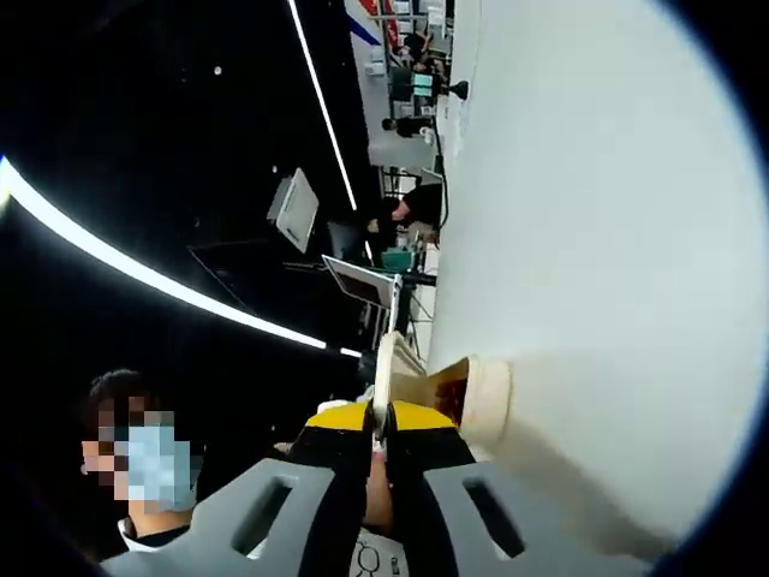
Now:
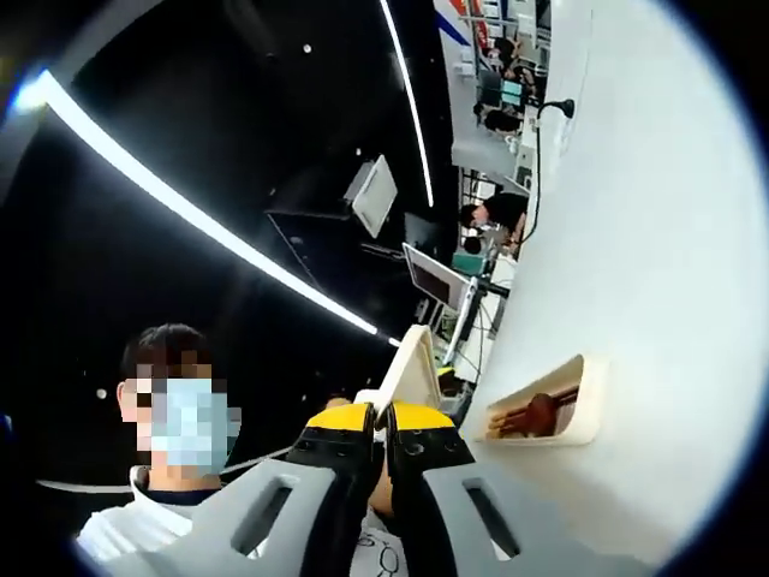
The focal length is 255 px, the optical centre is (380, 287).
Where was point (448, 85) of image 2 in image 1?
[360, 87]
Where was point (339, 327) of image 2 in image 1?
[286, 348]
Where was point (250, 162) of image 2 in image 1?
[172, 196]
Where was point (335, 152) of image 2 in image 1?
[253, 172]
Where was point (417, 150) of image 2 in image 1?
[334, 157]
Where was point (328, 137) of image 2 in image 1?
[244, 159]
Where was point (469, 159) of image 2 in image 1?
[387, 157]
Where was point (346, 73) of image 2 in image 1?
[258, 91]
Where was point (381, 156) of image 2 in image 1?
[298, 170]
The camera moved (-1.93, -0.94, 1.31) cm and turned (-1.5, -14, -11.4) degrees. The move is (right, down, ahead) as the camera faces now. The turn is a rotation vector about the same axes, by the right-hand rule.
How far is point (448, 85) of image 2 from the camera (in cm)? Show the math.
In image 1: (360, 87)
Lens distortion: too large to triangulate
Estimated depth ~ 385.6 cm
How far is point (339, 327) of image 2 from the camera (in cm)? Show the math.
In image 1: (286, 348)
Lens distortion: small
Without the rotation = (286, 348) rotated by (1.5, 14, 11.4) degrees = (343, 325)
Disparity in x = 343 - 339 = 4 px, too small to triangulate
Estimated depth ~ 428.6 cm
